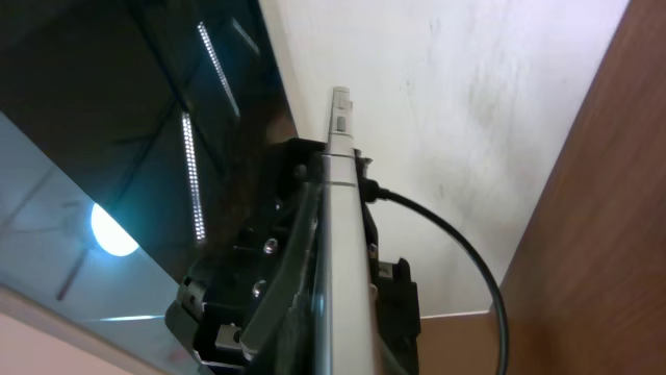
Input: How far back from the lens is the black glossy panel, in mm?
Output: About 464 millimetres.
